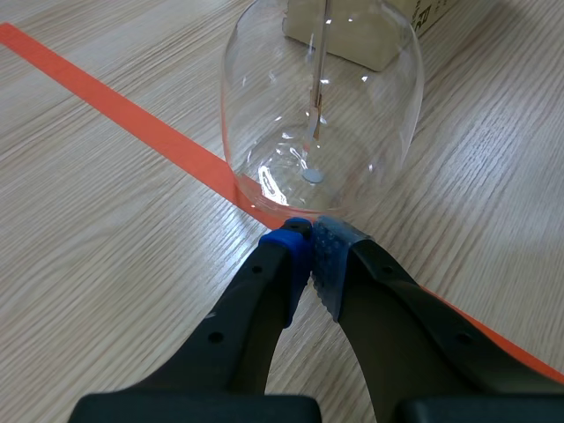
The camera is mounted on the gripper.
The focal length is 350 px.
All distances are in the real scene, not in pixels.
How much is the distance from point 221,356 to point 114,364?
10.5 centimetres
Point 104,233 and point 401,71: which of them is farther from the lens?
point 401,71
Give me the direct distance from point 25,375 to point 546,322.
23.4 centimetres
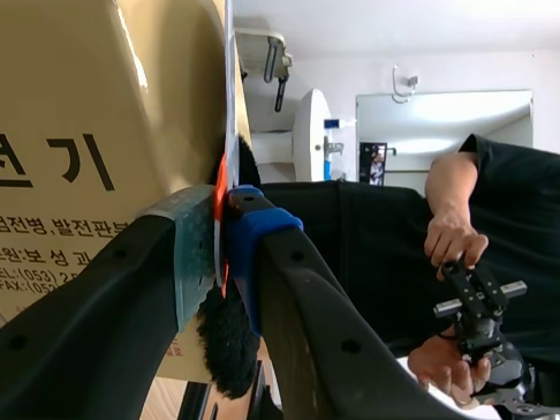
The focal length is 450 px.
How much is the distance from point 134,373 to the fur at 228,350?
9.6 centimetres
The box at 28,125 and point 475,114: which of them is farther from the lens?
point 475,114
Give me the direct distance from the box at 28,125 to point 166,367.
12.2 centimetres
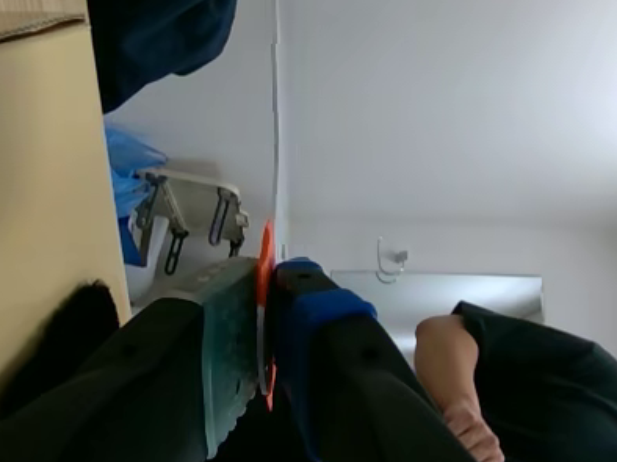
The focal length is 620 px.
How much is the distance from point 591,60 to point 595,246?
112.6 centimetres
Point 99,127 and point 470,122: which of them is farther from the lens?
point 470,122
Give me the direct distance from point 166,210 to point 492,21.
133.2 centimetres
